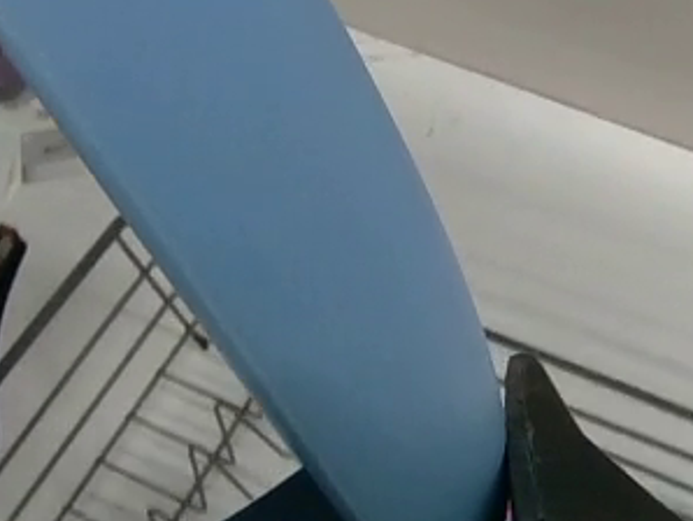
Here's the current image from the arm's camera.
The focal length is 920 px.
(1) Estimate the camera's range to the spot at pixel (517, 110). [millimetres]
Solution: about 650 millimetres
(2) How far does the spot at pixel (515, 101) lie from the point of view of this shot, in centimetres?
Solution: about 65.4 centimetres
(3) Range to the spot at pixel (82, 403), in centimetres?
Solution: about 59.7 centimetres
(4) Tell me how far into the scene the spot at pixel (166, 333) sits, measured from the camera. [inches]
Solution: about 24.1 inches
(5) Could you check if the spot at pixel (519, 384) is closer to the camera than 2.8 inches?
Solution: nope
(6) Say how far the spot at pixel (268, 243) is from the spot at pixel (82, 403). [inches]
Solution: about 21.6 inches
